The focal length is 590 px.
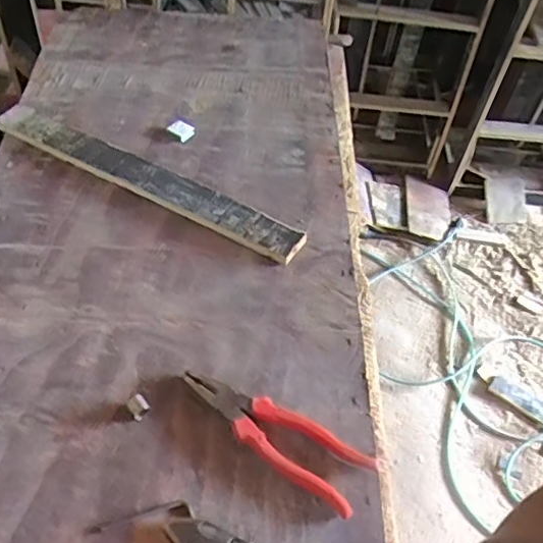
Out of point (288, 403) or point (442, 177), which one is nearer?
point (288, 403)

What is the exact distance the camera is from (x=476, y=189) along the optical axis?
204.2cm

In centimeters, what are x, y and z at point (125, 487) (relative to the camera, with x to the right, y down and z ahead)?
(-12.3, 18.3, 50.2)

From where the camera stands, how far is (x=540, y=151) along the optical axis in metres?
1.924

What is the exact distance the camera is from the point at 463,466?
1479 mm

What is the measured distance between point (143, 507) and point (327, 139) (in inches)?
20.52

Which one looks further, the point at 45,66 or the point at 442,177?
the point at 442,177

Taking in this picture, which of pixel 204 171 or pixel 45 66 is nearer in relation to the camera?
pixel 204 171

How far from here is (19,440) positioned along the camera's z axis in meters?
0.524

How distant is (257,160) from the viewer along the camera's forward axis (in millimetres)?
772

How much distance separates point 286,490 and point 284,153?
442 mm

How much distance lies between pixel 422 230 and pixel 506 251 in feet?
0.963

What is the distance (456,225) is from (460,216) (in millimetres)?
53

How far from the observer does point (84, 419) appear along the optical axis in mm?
539

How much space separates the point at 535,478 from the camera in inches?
57.73

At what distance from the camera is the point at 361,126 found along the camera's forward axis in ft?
6.521

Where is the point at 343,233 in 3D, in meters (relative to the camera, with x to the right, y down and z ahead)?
(0.084, -0.044, 0.694)

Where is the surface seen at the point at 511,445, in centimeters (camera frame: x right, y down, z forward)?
(61.3, 44.4, 151.1)

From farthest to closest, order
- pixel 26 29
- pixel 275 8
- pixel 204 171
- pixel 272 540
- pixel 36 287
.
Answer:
1. pixel 275 8
2. pixel 26 29
3. pixel 204 171
4. pixel 36 287
5. pixel 272 540

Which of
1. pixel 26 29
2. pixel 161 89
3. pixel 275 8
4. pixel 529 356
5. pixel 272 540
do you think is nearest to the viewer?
pixel 272 540

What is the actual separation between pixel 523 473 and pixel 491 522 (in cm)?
15.8

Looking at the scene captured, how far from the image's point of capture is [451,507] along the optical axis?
55.46 inches

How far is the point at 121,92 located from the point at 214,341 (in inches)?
16.94
